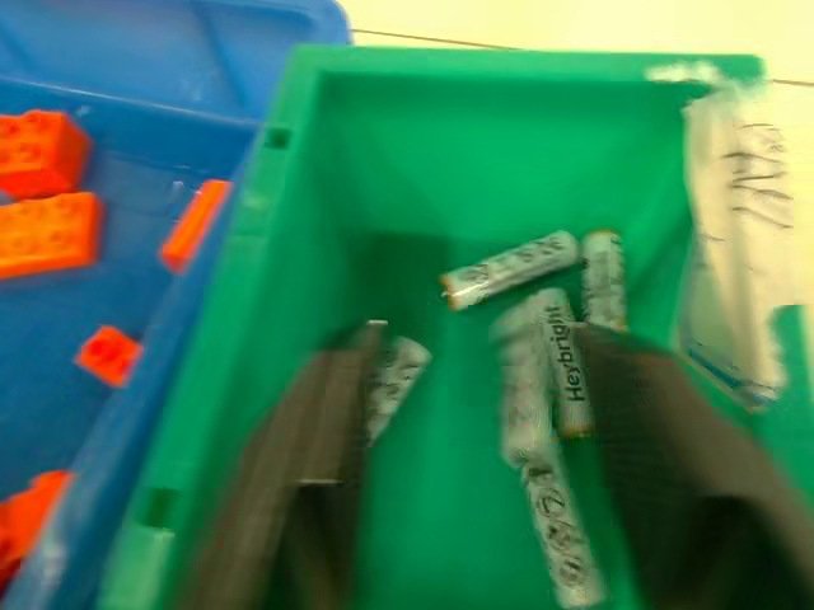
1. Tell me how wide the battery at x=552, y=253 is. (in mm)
I'd estimate 13 millimetres.
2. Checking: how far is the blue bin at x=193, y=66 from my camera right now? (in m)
Looks like 0.20 metres.
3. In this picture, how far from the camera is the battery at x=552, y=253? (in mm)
Around 182 millimetres.
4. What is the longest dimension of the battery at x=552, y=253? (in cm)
It's 5 centimetres long.
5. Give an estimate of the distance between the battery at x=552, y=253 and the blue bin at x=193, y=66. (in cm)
Just about 16 centimetres.
